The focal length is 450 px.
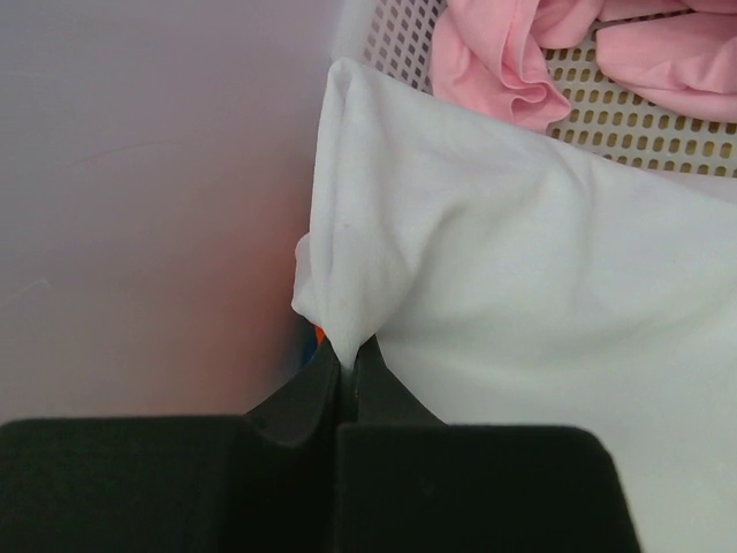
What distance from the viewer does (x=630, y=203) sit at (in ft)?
0.665

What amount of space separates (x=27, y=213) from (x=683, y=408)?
0.282 metres

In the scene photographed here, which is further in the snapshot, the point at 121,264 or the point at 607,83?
the point at 607,83

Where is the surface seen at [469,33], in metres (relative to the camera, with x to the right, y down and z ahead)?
(0.070, -0.178, 0.321)

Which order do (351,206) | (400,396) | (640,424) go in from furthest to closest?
(640,424) → (351,206) → (400,396)

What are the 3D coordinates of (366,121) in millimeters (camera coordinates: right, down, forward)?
(-1, -50, 140)

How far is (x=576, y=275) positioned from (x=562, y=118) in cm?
18.4

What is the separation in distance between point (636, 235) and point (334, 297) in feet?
0.493

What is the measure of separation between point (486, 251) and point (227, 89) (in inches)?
6.38

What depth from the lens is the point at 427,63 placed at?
35.5 cm

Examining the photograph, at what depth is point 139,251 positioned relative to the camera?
212 millimetres

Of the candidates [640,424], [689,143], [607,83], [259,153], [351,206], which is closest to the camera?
[351,206]

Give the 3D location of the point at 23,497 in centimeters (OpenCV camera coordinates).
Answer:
(-2.4, 1.5, 3.0)

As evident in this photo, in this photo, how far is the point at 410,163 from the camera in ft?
0.505

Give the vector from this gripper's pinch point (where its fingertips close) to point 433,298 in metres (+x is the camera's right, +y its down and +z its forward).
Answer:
(0.028, -0.013, 0.009)

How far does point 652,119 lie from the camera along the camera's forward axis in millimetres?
306

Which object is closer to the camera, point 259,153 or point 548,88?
point 259,153

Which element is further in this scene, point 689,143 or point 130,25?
point 689,143

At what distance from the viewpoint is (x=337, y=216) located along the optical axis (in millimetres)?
130

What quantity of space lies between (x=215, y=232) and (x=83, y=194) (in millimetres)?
74

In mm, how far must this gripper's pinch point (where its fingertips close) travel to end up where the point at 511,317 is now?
65

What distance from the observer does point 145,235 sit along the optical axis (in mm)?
213

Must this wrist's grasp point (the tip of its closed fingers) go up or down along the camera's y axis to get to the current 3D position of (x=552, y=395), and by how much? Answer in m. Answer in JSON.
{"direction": "down", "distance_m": 0.029}

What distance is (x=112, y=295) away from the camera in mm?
205

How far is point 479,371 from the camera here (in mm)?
174

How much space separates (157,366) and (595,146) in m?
0.316

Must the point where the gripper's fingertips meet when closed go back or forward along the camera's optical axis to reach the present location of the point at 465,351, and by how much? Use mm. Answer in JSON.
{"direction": "forward", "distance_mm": 21}
